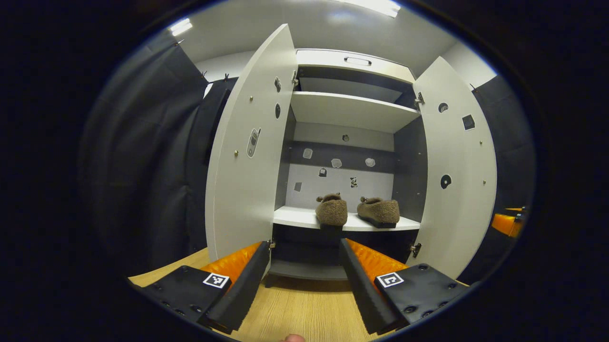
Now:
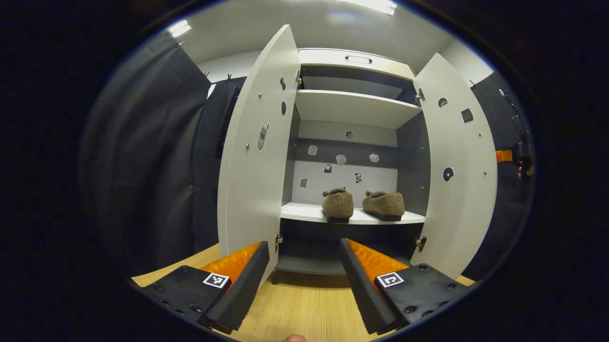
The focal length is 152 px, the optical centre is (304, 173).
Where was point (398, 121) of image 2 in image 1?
[396, 125]
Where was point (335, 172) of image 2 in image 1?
[330, 176]
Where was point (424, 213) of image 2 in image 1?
[419, 219]
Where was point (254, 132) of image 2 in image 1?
[244, 137]
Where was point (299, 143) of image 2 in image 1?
[293, 146]
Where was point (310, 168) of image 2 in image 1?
[305, 172]
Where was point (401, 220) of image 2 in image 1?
[396, 227]
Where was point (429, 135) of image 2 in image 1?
[428, 141]
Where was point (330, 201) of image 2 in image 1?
[323, 208]
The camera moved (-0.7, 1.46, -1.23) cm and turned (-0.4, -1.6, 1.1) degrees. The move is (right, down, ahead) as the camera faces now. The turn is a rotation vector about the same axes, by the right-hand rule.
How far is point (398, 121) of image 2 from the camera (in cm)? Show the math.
Same point in image 1: (396, 125)
Lens distortion: too large to triangulate
Depth by eye ≈ 61.8 cm
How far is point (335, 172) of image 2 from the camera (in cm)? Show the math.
Same point in image 1: (330, 176)
Lens distortion: small
Without the rotation = (330, 176) rotated by (0.4, 1.6, -1.1) degrees = (334, 174)
Parallax in y = 174 − 172 = 2 px, too small to triangulate
Depth by eye ≈ 74.8 cm
